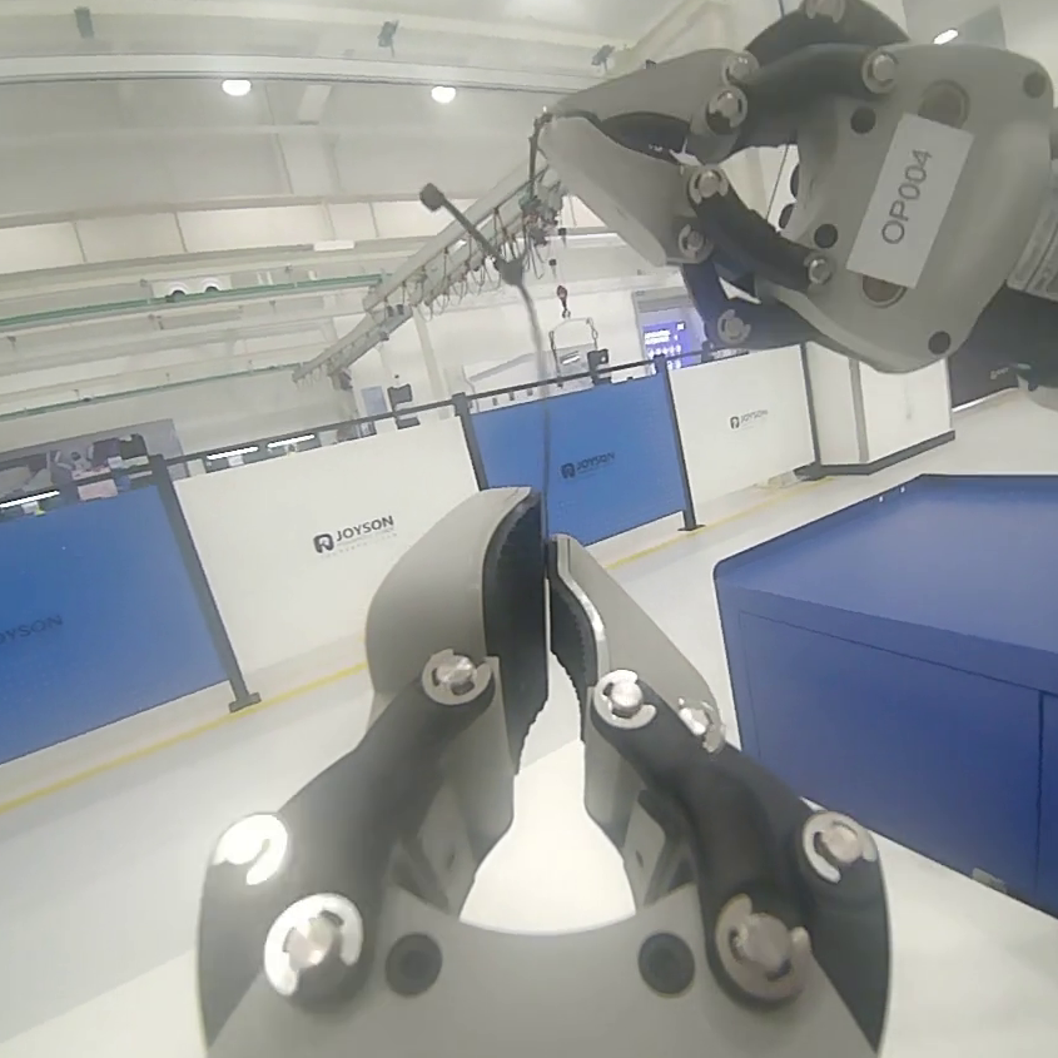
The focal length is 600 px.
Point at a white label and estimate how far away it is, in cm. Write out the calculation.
Location: (908, 207)
Edge pixels: (881, 278), (939, 124)
Apparent size = √((939 − 881)² + (278 − 124)²) = 165 px
Physical size ≈ 3.6 cm
Distance = focal length × physical size / apparent size = 600 × 3.6 / 165 = 13.1 cm
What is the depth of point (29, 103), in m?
3.463
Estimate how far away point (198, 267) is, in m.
4.693
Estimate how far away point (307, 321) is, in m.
5.301
